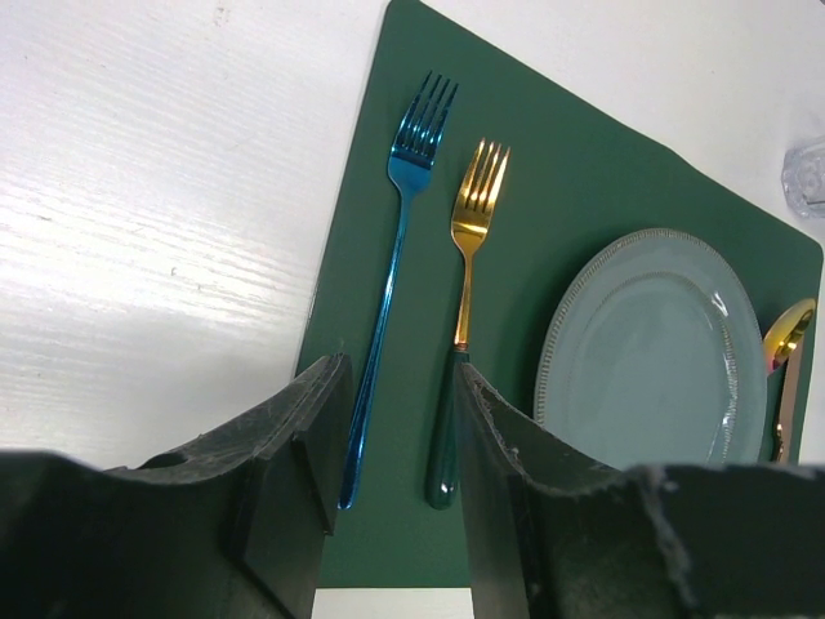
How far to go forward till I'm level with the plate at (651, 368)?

10.4 centimetres

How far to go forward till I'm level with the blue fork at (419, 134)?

15.0 centimetres

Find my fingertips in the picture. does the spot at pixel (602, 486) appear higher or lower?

Lower

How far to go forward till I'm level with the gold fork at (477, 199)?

13.9 centimetres

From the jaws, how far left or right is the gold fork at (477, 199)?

Right 3.5 centimetres

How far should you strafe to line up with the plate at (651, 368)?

Right 15.9 centimetres

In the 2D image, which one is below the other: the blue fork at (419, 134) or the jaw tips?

The jaw tips

